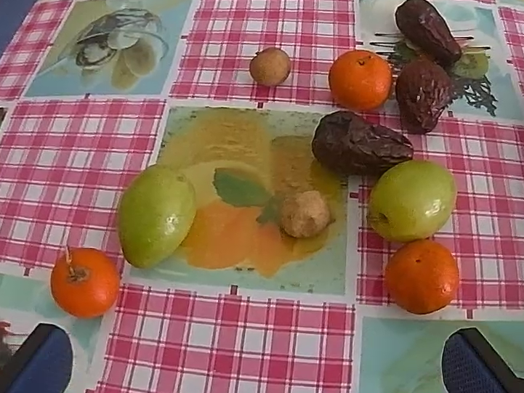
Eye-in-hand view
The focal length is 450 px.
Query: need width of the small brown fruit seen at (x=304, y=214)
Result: 2.5 cm
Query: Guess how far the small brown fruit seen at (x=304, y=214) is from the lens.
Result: 21.7 cm
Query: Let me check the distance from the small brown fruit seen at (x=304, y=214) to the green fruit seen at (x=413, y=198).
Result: 5.4 cm
